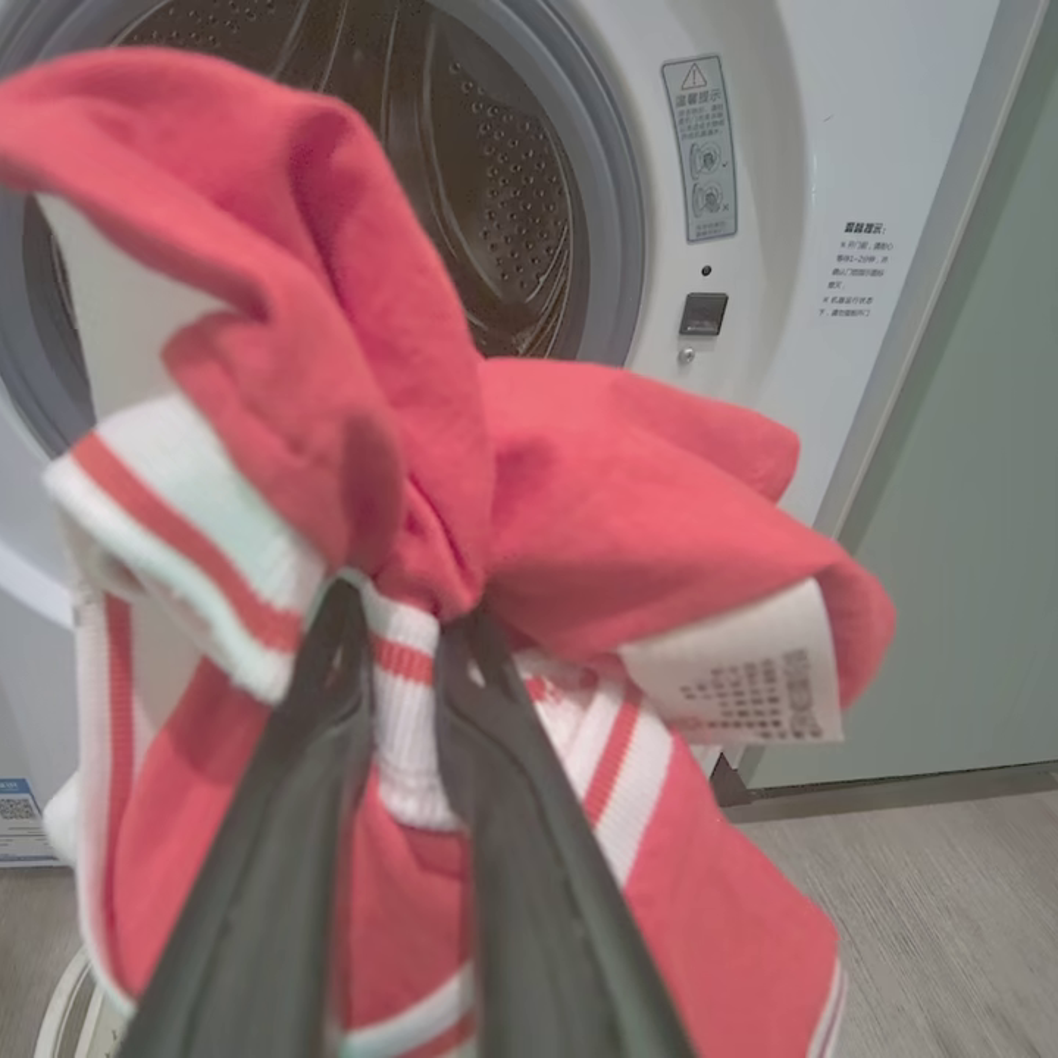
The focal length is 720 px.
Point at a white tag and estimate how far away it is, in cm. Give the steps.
Position in the image: (739, 678)
Edges: (661, 717), (833, 656)
Size in pixels = sqrt((833 - 661)^2 + (717 - 656)^2) = 182 px
Physical size ≈ 2.5 cm
Depth = focal length * physical size / size in pixels = 720 * 2.5 / 182 = 9.9 cm
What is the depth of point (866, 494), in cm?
44.2
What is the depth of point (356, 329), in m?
0.08
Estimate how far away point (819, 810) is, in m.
0.68
